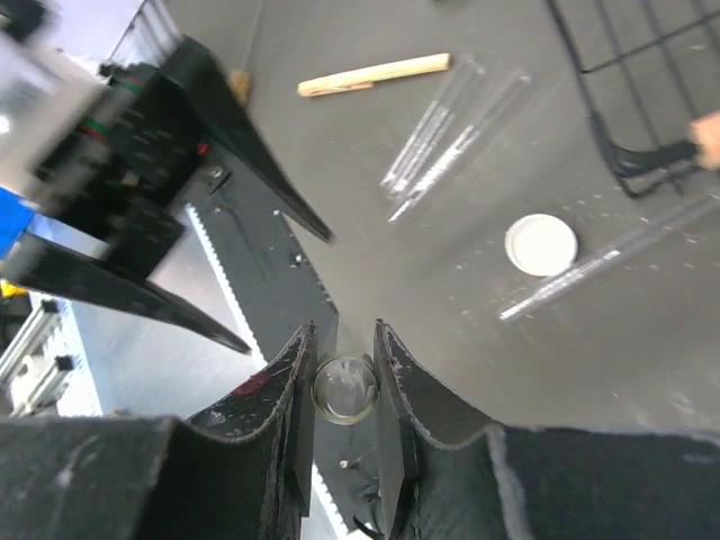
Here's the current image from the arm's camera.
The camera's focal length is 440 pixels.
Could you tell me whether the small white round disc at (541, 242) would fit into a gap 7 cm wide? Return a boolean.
true
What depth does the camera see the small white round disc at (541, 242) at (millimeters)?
roughly 351 mm
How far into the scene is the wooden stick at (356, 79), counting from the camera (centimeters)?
roughly 46.7 cm
